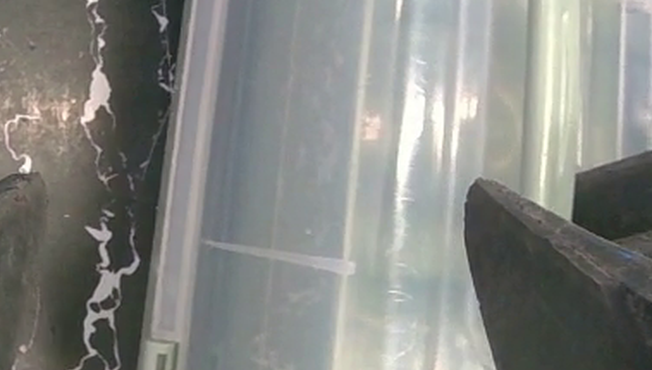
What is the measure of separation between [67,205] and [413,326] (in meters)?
0.216

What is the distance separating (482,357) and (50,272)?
226 mm

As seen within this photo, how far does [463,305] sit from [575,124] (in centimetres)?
6.4

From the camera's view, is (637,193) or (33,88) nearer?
(637,193)

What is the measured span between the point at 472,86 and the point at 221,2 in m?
0.101

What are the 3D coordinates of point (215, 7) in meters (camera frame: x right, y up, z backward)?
(-0.040, 0.065, -0.265)

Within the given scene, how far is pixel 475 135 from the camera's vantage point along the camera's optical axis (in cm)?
21.7

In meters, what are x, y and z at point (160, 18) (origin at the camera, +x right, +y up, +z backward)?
(-0.088, 0.089, -0.385)

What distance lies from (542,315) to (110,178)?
29.5 cm

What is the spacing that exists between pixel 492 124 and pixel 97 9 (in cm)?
23.5

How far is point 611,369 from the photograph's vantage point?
94 mm

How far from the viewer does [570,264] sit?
0.104 m

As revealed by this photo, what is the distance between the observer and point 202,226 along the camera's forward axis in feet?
0.862

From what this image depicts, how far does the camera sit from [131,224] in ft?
1.241

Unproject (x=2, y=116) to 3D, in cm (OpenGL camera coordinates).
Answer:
(-15.7, 3.3, -34.8)

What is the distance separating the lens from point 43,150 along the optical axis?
35.7 cm

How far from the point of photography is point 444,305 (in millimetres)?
215

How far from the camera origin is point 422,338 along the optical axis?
0.213m

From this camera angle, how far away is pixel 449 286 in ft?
0.705
